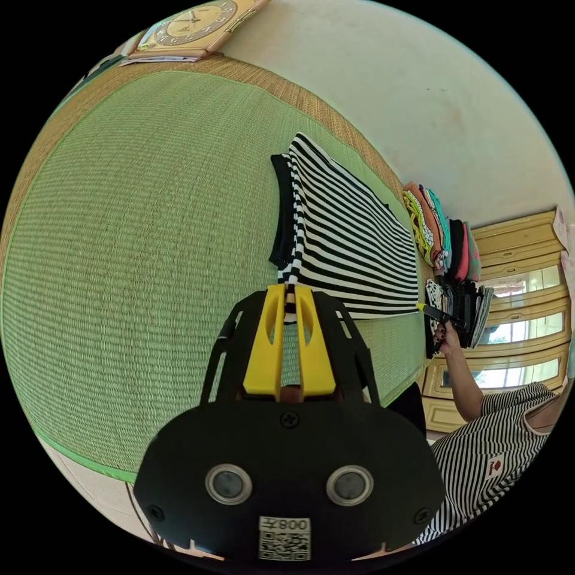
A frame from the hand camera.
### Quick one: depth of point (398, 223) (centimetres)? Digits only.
47.8

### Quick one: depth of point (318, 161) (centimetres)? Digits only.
26.3

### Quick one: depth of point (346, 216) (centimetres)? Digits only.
28.9

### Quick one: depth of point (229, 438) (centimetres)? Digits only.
4.0

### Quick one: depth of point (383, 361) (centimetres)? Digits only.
32.0

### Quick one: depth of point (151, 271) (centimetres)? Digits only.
12.0

